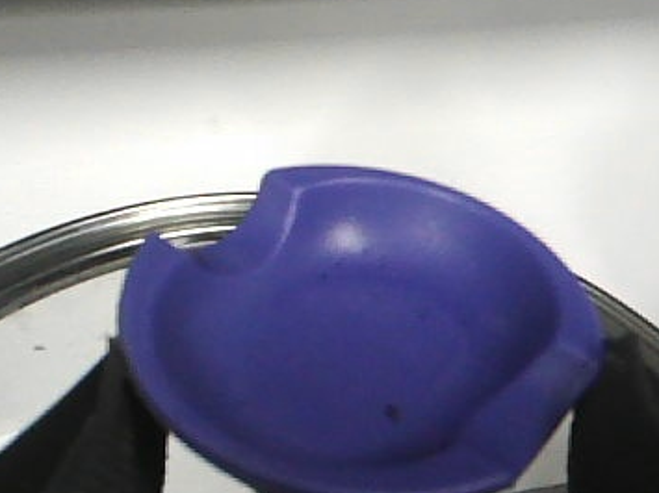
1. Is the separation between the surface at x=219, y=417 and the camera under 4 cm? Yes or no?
No
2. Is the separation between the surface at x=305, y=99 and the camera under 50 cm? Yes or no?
Yes
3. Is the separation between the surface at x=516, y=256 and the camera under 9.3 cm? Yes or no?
No
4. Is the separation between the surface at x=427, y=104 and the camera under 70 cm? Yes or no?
Yes
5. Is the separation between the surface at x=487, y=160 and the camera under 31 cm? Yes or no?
No
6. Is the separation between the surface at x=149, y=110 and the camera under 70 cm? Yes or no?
Yes
